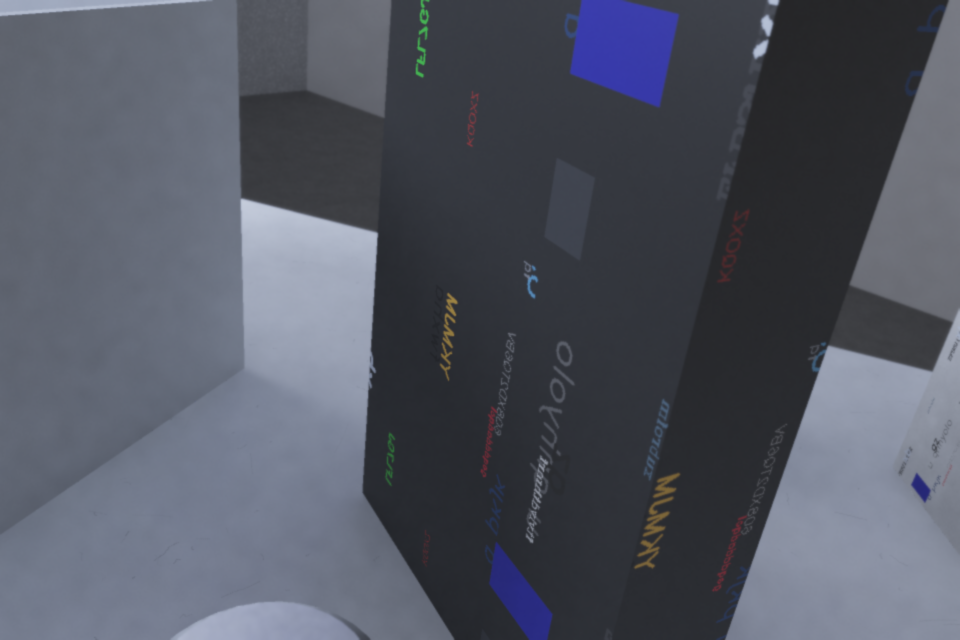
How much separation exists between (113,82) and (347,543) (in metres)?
0.234

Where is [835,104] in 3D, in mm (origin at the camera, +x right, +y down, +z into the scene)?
(80, -49, 183)

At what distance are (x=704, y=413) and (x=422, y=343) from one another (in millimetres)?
144

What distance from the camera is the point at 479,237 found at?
0.277 metres

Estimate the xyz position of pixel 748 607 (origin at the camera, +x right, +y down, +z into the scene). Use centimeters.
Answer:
(12.5, 13.4, 37.9)

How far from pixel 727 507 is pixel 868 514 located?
26.2 cm

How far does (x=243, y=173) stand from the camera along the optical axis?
3.124 meters

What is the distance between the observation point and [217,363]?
48.6 cm

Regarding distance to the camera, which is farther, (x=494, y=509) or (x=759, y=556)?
(x=759, y=556)

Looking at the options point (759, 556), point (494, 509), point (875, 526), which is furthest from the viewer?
point (875, 526)

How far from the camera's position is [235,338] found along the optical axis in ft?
1.629

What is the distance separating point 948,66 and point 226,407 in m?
2.618

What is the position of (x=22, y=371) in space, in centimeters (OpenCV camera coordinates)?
(-19.9, 2.2, 35.4)

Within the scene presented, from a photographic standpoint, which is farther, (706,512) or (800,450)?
(800,450)

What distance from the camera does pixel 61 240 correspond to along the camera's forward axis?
1.162ft

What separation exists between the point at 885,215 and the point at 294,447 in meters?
2.663

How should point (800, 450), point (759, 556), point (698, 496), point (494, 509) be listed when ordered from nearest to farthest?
point (698, 496) < point (494, 509) < point (759, 556) < point (800, 450)

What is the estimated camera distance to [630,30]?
19.9cm

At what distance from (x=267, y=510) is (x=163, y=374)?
102 mm

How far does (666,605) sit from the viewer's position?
0.815ft

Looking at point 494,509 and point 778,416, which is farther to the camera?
point 494,509

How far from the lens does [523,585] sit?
284 mm

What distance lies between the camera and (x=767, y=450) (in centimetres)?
23.7
